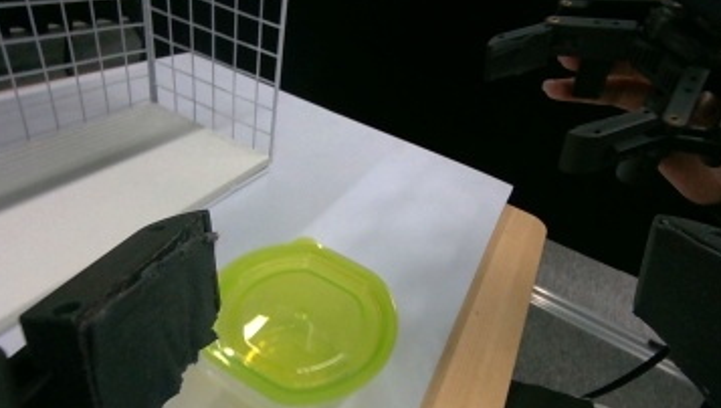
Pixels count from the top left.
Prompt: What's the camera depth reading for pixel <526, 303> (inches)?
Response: 15.7 inches

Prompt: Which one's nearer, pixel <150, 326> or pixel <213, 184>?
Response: pixel <150, 326>

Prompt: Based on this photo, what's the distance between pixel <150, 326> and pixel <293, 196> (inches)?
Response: 14.1 inches

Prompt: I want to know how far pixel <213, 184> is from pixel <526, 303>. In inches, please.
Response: 11.9 inches

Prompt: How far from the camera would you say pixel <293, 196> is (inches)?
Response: 16.7 inches

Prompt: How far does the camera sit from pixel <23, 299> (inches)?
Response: 10.5 inches

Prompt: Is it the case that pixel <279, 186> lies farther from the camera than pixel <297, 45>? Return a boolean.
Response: false

